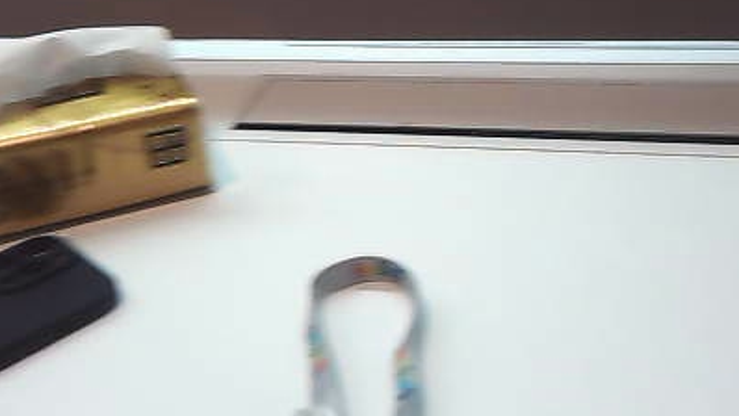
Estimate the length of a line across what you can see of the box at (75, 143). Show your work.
True size ≈ 7.6 cm
Opposite edges: (62, 88), (93, 216)
Size in the image = √((93 - 62)² + (216 - 88)²) = 132 px
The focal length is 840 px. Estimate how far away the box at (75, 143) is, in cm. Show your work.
Distance = focal length × true size / size in the image = 840 × 7.6 / 132 = 48.4 cm
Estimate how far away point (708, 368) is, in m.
0.346
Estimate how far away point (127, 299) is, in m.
0.413
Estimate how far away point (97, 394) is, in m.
0.353
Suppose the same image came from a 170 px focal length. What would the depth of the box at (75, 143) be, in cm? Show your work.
Distance = focal length × true size / size in the image = 170 × 7.6 / 132 = 9.8 cm
